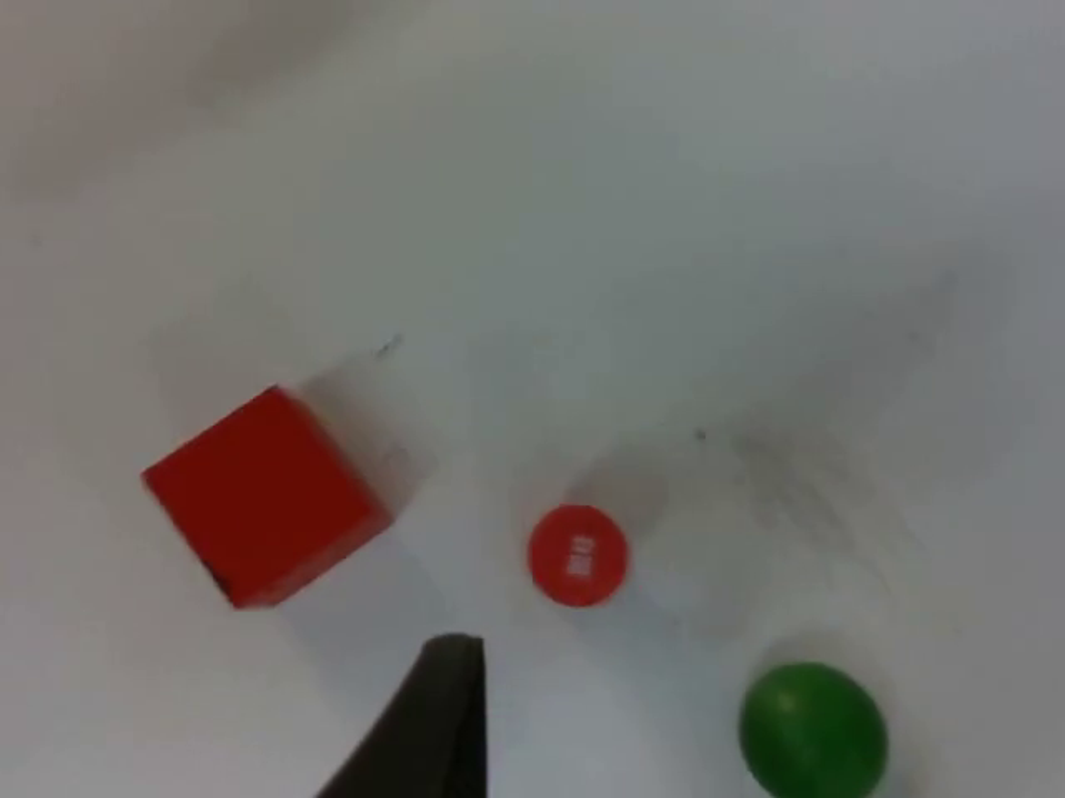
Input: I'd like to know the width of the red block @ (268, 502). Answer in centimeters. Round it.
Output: About 5 cm
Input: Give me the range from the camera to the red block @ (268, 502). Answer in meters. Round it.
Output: About 0.30 m
